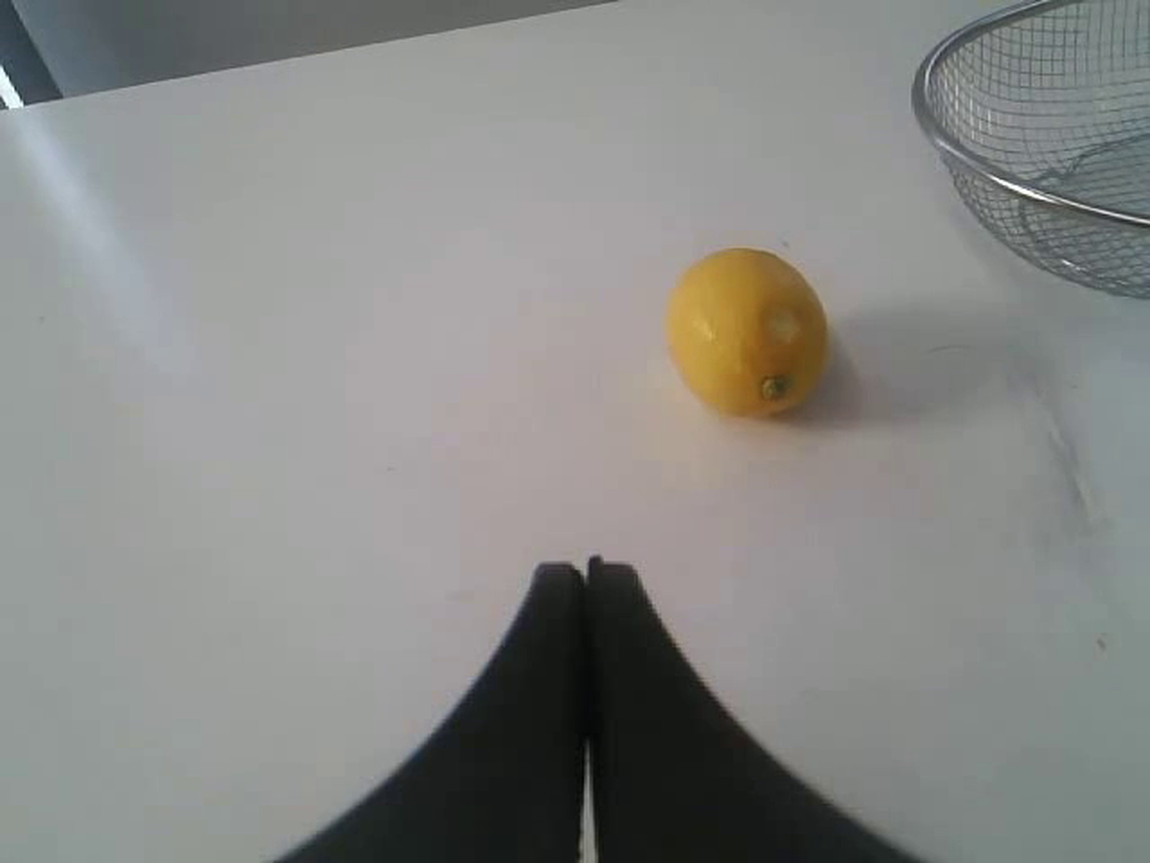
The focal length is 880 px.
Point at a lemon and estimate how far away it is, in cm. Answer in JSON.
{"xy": [750, 331], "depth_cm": 28.2}
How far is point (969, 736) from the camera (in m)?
0.22
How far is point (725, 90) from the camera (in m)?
0.52
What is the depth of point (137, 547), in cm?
30.6
